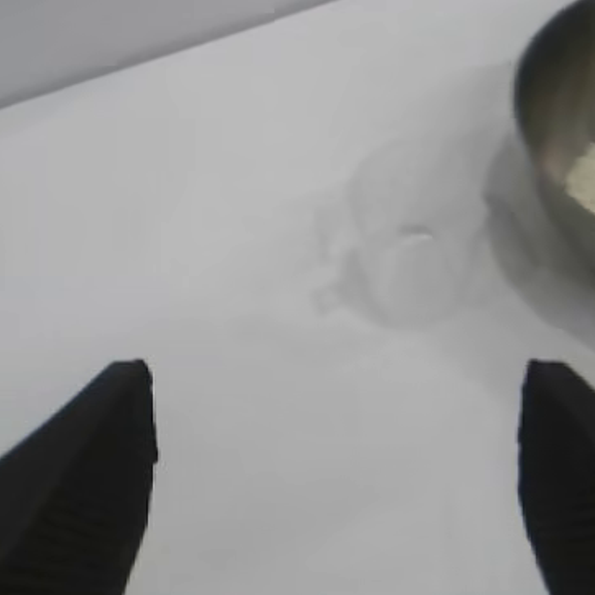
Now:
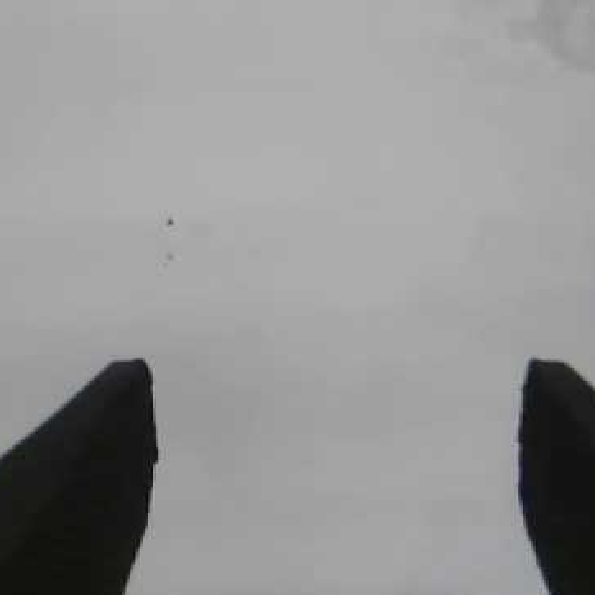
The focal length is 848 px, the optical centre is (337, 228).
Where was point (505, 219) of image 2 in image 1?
[365, 536]
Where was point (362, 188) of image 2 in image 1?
[205, 545]
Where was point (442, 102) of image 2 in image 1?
[268, 408]
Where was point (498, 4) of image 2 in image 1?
[298, 273]
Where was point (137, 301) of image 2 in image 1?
out of view
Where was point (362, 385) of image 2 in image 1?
out of view
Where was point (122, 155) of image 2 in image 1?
out of view
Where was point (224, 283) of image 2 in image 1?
out of view
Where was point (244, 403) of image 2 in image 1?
out of view
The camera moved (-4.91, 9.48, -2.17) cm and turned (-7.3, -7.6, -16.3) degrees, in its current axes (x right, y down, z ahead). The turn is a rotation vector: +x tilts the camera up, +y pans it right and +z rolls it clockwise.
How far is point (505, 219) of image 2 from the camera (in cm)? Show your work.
Same point in image 1: (365, 536)
Lens distortion: small
Corrected for the turn = (365, 536) rotated by (7.3, 7.6, 16.3) degrees = (404, 433)
Shift in y = 433 - 219 = 214 px
Pixels from centre = 433 - 228 = 205 px
Depth = (focal length * move down - pixels from centre * move ahead) / shift = (848 * 9.48 - 205 * (-2.17)) / 214 = (8039.04 - (-444.85)) / 214 = 8483.89 / 214 = 39.6 cm
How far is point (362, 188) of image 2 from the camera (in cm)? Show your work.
Same point in image 1: (205, 545)
Lens distortion: small
Corrected for the turn = (205, 545) rotated by (7.3, 7.6, 16.3) degrees = (256, 393)
Shift in y = 393 - 188 = 205 px
Pixels from centre = 393 - 228 = 165 px
Depth = (focal length * move down - pixels from centre * move ahead) / shift = (848 * 9.48 - 165 * (-2.17)) / 205 = (8039.04 - (-358.05)) / 205 = 8397.09 / 205 = 41.0 cm
